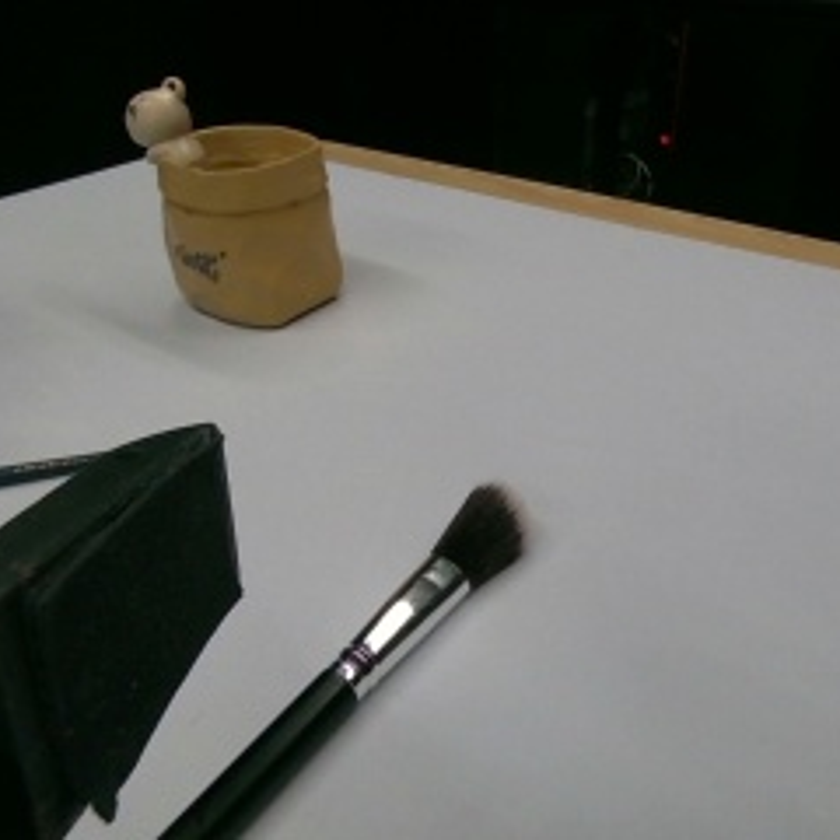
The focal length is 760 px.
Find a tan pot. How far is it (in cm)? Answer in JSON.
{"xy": [250, 222], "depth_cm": 33.5}
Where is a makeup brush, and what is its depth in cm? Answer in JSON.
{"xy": [481, 544], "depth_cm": 22.3}
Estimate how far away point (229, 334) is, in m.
0.358
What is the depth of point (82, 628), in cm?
6.1
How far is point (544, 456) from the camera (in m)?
0.279
